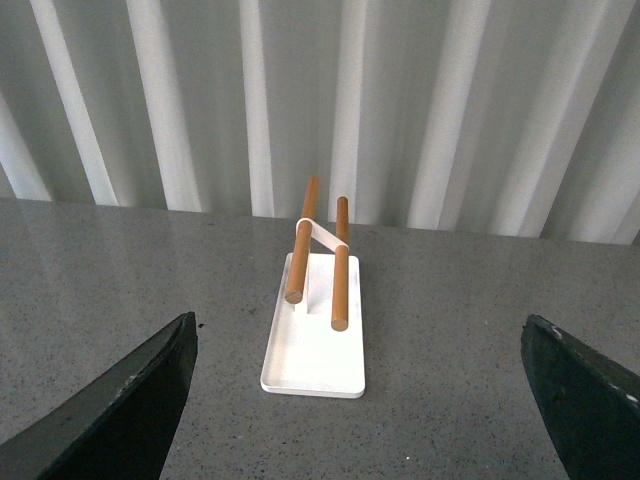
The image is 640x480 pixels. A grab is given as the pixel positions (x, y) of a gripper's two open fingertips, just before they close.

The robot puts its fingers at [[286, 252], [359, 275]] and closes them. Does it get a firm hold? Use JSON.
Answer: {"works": true}

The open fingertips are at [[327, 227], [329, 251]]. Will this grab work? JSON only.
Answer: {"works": true}

